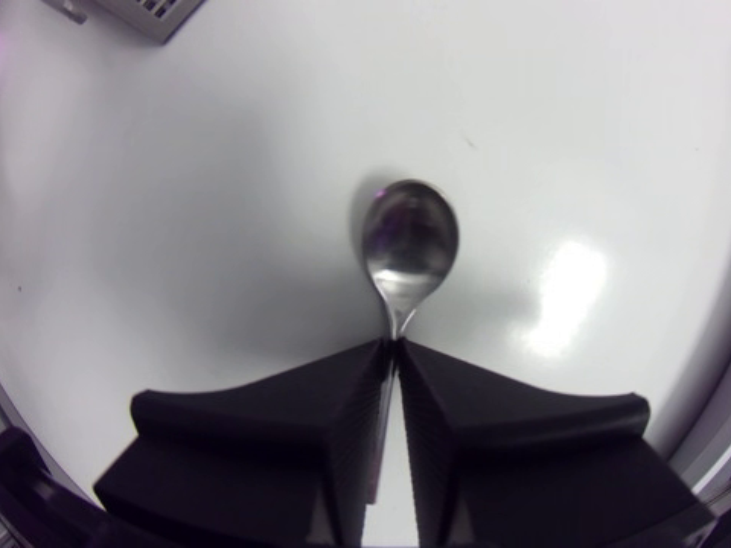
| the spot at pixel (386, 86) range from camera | 10.2cm |
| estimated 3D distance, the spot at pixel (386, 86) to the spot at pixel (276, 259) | 6.9cm |
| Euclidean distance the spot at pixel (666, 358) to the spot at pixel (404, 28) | 16.8cm |
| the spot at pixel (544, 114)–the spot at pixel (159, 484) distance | 13.4cm |
